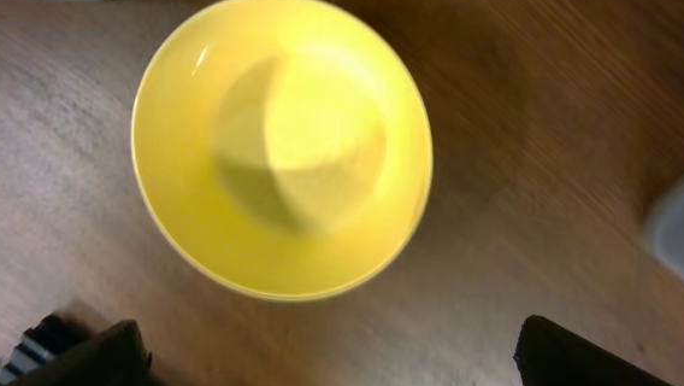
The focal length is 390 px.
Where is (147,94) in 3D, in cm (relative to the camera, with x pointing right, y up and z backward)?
(-8.0, 4.0, -16.0)

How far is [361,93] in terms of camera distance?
185 mm

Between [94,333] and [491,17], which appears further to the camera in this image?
[94,333]

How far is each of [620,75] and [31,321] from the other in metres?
0.356

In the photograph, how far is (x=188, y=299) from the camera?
0.226 meters

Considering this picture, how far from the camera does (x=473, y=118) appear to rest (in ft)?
0.602

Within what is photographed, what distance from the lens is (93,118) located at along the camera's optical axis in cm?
20.6

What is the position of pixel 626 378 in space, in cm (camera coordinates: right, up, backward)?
(4.7, -3.1, -6.4)

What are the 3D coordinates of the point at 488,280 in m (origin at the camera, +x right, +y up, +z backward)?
(0.076, -0.045, -0.202)

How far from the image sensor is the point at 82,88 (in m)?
0.202

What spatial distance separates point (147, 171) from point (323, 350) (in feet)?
0.448

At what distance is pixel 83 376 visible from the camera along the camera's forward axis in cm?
7.1

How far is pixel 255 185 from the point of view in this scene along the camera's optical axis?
200 millimetres

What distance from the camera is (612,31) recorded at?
169mm

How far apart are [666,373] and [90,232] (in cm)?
32.5

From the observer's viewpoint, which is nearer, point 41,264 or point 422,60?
point 422,60

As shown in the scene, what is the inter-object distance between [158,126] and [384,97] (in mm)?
101

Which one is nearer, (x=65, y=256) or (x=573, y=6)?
(x=573, y=6)

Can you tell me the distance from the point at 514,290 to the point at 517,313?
0.044ft

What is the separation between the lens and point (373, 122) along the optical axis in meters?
0.187

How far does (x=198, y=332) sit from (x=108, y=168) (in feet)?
0.353
